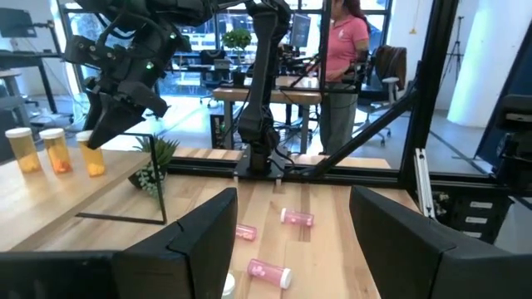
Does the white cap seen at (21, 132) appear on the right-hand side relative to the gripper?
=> no
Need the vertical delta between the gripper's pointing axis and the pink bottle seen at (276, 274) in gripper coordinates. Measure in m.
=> 0.242 meters down
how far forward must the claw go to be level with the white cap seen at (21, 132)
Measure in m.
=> 0.255 meters
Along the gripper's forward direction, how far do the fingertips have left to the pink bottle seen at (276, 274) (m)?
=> 0.206 meters
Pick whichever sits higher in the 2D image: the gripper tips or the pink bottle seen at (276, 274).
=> the gripper tips
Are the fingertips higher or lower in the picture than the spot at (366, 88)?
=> lower
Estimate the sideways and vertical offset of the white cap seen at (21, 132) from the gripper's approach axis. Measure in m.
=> 0.351 meters left, 0.044 meters down
